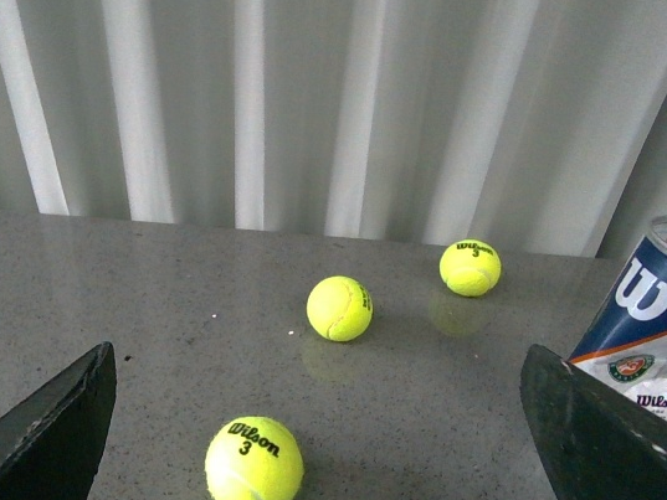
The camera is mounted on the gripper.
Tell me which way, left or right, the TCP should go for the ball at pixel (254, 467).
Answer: left
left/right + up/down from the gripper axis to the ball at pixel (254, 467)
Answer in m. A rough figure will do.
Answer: left 0.02, down 0.21
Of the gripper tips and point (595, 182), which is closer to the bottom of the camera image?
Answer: the gripper tips
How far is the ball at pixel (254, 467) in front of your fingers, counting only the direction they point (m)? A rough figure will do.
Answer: 0.14
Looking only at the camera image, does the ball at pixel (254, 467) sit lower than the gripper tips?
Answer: yes
